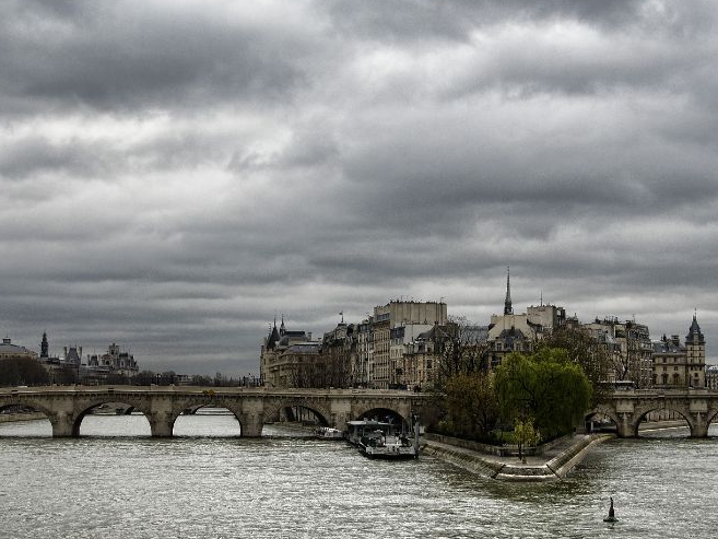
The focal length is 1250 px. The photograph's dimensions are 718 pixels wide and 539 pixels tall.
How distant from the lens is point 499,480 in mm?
73167

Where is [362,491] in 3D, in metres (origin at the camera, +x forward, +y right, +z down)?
(70.08, 0.19, 12.41)

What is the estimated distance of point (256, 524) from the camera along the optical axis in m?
56.4

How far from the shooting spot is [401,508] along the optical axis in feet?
201

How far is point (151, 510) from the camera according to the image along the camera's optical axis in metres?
61.8

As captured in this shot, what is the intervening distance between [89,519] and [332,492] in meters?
15.9

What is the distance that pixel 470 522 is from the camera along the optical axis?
55.6 meters

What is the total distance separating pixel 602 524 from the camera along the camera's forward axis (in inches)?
2161

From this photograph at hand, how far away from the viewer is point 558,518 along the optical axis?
5648 centimetres

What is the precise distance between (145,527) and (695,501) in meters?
28.1

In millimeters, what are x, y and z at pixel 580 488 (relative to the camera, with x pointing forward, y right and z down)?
(70292, 12535, 12359)

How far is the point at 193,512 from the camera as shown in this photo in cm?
6092

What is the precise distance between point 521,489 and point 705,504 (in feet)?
34.3

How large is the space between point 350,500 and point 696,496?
728 inches

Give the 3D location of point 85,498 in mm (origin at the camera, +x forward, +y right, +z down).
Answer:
(66829, -14408, 12066)

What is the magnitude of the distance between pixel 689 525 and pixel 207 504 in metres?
24.1

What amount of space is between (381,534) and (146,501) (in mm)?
17438

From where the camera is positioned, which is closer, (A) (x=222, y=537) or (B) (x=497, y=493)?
(A) (x=222, y=537)

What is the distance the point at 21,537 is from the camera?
52508 mm

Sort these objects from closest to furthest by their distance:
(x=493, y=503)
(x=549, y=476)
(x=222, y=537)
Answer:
1. (x=222, y=537)
2. (x=493, y=503)
3. (x=549, y=476)

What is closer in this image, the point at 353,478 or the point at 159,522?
the point at 159,522

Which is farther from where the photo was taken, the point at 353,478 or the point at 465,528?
the point at 353,478

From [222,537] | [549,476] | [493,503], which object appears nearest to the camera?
[222,537]
